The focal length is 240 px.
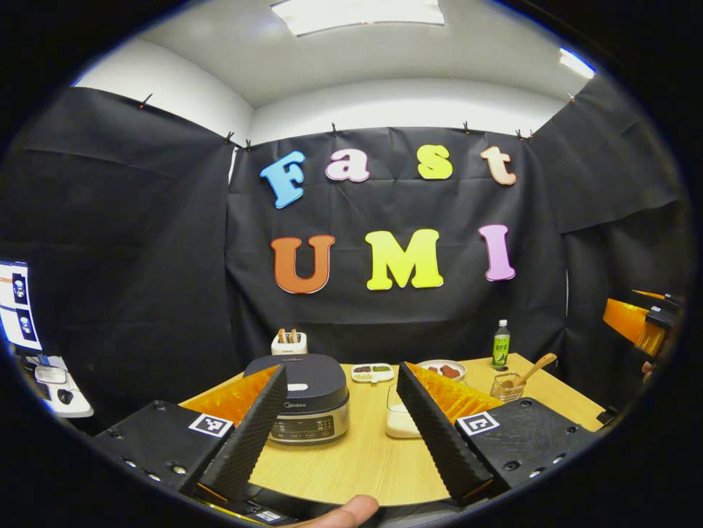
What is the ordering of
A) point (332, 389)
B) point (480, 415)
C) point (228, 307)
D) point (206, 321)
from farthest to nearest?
point (228, 307) > point (206, 321) > point (332, 389) > point (480, 415)

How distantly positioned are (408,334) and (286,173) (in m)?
1.121

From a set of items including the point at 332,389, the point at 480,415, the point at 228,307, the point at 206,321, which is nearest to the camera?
the point at 480,415

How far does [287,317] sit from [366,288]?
0.413m

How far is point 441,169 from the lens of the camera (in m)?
1.072

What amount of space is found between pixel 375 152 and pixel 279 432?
4.465ft

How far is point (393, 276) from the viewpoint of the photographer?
3.438 feet

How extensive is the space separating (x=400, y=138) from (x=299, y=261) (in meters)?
0.942

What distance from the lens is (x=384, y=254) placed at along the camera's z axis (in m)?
1.070

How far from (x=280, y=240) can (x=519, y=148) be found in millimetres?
1561

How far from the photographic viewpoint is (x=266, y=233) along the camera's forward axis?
114.0 centimetres

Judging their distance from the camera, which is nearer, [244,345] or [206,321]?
[206,321]

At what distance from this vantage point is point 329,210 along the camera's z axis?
112.7 centimetres

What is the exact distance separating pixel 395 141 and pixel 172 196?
1.202 meters

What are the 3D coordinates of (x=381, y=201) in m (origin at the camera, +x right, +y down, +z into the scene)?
(0.149, -0.349, 1.103)

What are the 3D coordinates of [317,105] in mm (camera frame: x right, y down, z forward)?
(-319, -1695, 1698)

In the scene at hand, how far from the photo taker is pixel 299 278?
109.4cm

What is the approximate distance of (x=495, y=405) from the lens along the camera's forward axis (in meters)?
0.076

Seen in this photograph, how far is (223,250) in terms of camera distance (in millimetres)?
1092

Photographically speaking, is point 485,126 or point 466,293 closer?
point 466,293

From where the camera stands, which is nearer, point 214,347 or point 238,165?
point 214,347

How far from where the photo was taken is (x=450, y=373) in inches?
27.43

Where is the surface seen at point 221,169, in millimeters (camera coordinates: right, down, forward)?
(-740, -612, 1081)
